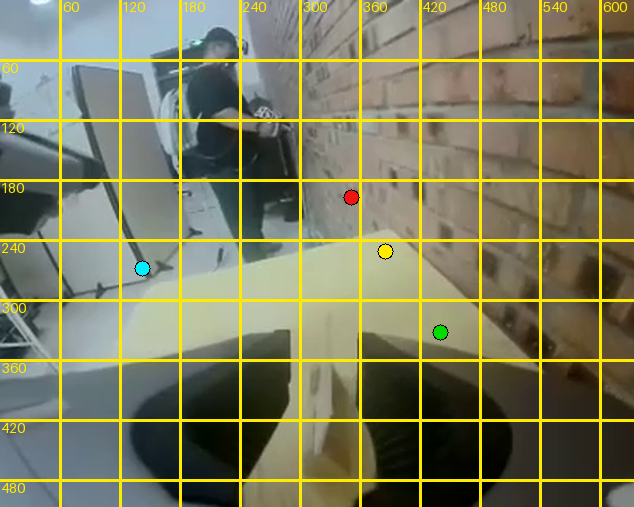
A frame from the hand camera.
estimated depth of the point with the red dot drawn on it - 89 cm
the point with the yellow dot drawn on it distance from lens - 54 cm
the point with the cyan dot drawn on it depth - 193 cm
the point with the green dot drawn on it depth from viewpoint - 35 cm
